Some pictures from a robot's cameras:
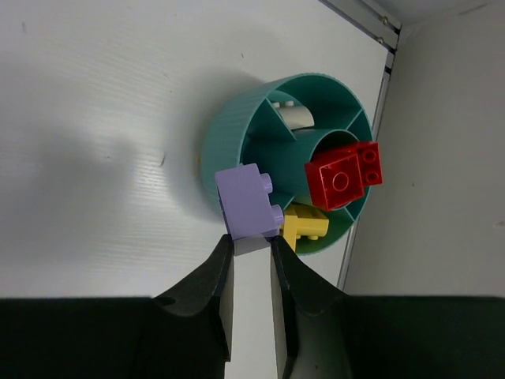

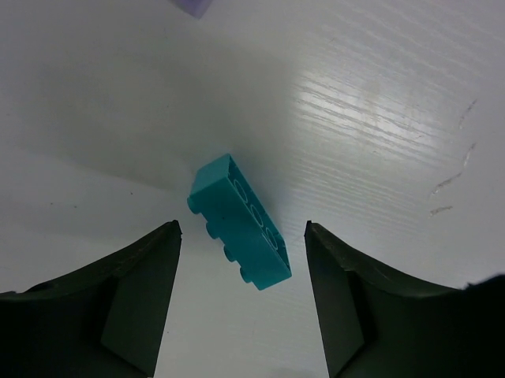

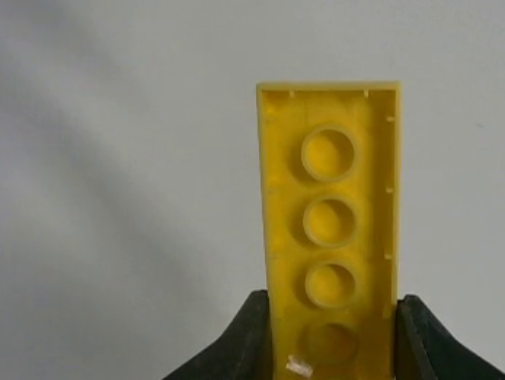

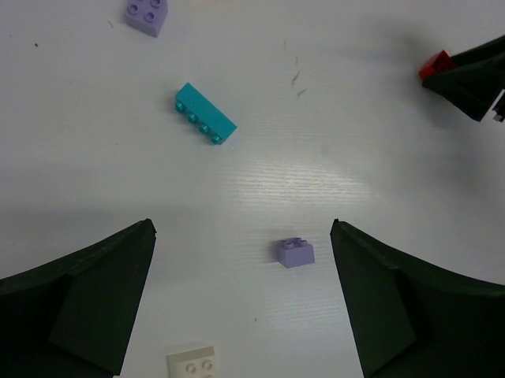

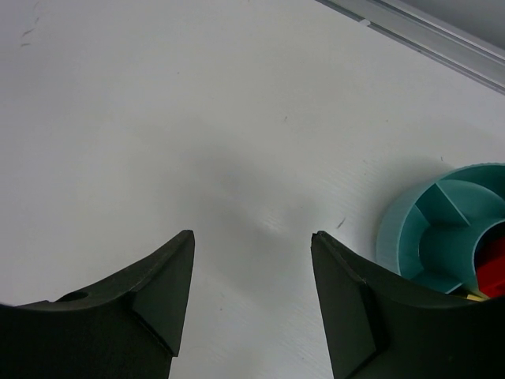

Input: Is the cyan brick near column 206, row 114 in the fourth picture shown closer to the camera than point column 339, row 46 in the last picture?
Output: Yes
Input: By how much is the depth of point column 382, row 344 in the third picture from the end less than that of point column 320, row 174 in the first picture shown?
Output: 6.9 cm
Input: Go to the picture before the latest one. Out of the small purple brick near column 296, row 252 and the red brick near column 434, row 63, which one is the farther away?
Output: The red brick
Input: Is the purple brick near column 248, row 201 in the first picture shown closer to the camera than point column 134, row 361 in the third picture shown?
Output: Yes
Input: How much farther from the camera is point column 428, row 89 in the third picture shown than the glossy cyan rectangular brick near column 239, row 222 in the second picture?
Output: 26.3 cm
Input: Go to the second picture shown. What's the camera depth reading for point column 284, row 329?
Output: 21.3 cm
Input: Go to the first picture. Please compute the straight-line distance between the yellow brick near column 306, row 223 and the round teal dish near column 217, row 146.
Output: 9.6 cm
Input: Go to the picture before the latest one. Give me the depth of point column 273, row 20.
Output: 34.5 cm
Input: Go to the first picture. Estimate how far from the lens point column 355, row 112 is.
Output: 27.4 cm
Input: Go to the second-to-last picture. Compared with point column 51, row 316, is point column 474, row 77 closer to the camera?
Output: No
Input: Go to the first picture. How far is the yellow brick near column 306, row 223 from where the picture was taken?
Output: 25.6 cm
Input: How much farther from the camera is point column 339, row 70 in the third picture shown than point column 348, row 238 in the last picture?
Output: 6.2 cm
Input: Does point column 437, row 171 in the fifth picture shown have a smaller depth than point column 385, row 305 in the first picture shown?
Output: No
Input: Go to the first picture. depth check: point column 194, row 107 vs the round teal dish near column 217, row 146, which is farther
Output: Point column 194, row 107
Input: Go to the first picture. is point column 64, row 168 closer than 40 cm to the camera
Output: Yes
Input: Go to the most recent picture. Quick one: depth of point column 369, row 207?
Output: 33.7 cm
